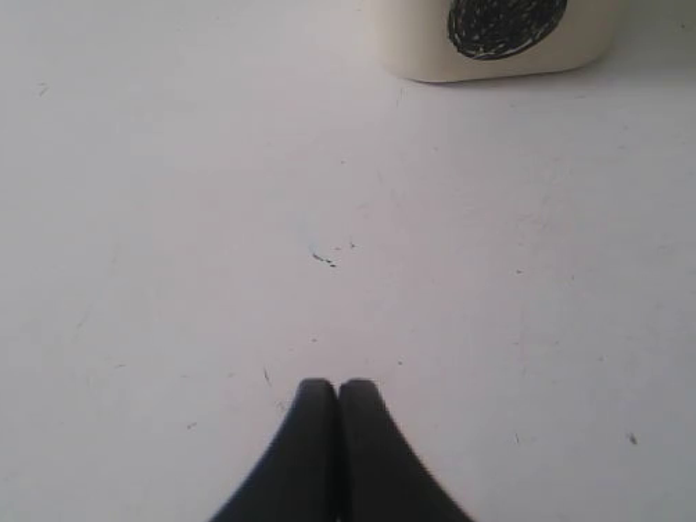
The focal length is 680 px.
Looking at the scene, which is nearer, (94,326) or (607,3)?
(94,326)

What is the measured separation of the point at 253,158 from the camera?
379 millimetres

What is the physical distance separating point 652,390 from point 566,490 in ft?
0.188

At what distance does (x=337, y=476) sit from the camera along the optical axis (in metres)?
0.093

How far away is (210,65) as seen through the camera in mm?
455

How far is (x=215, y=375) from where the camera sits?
0.900 ft

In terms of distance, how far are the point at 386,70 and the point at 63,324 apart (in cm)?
25.7

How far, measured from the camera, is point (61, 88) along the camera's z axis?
1.444 ft

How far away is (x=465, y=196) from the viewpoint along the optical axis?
350 mm

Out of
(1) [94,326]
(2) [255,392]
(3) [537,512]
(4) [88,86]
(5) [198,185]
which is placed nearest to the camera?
(3) [537,512]

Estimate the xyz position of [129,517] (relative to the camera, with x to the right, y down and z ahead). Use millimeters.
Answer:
(-74, 87, 234)

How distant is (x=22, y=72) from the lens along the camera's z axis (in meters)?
0.457

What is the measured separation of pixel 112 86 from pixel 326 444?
404 mm

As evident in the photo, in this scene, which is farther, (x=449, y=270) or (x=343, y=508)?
(x=449, y=270)

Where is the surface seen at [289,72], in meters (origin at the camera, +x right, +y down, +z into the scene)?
(-0.039, -0.123, 0.445)

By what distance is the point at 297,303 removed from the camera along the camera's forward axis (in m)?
0.301

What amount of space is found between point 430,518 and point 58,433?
220mm

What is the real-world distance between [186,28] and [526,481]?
0.396 metres

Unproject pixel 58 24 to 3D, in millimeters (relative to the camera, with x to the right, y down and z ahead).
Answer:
(-216, -177, 505)

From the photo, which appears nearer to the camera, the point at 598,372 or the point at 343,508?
the point at 343,508

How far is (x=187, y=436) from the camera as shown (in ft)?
0.837

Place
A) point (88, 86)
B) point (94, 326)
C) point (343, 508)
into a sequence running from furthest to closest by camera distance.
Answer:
point (88, 86)
point (94, 326)
point (343, 508)

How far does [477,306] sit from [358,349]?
0.056m
